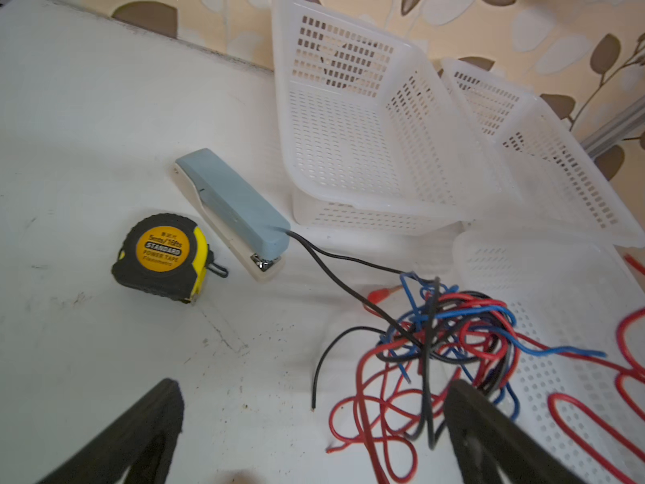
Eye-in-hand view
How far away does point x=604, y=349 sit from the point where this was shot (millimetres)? 336 millimetres
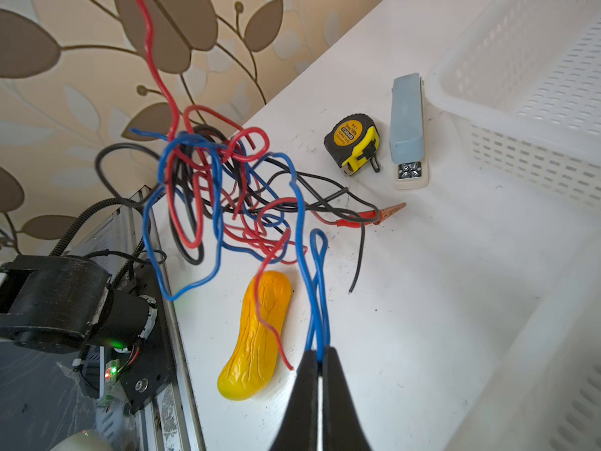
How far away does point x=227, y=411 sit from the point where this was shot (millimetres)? 276 millimetres
